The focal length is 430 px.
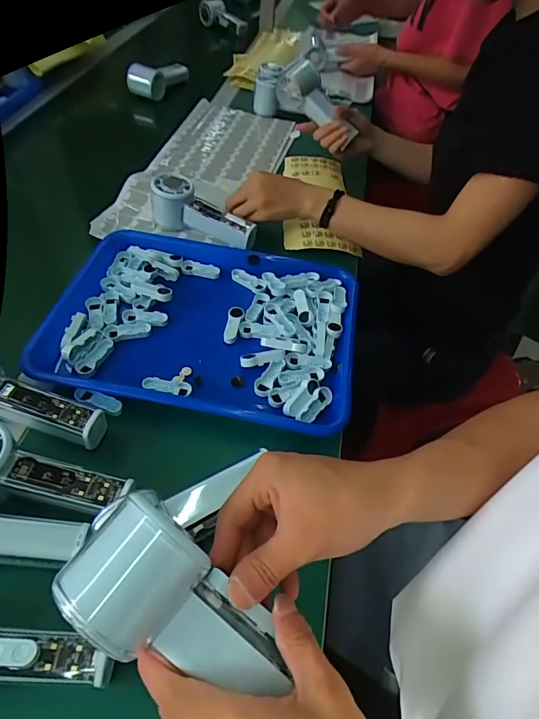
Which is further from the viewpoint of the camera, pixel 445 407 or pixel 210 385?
pixel 445 407

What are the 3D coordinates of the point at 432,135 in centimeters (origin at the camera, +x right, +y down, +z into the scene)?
(40.1, -55.2, 106.0)

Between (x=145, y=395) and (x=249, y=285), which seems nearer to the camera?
(x=145, y=395)

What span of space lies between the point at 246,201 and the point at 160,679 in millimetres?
518

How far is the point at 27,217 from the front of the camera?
0.984 metres

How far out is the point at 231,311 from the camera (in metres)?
0.503

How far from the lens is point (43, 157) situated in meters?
0.947

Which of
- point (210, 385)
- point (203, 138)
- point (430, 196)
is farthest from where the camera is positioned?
point (203, 138)

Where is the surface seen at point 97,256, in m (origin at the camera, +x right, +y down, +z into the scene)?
(-0.211, -0.125, 0.525)

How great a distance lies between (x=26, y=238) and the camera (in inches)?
39.56

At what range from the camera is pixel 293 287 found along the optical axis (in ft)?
1.762

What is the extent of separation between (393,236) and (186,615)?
48.4 cm

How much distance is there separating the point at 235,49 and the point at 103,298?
82.9cm

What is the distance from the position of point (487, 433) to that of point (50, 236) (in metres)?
1.052

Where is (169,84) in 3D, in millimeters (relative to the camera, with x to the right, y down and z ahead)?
(-188, -515, 806)

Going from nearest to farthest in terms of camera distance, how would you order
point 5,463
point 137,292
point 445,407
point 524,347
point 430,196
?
point 5,463
point 137,292
point 430,196
point 445,407
point 524,347

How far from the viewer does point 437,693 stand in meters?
0.271

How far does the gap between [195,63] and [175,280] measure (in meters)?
0.908

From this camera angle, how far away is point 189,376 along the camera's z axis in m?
0.455

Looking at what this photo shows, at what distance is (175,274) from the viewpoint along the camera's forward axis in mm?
536

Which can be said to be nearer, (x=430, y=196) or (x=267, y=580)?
(x=267, y=580)

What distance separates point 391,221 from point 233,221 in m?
0.205

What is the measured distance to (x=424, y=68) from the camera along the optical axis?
0.852 m
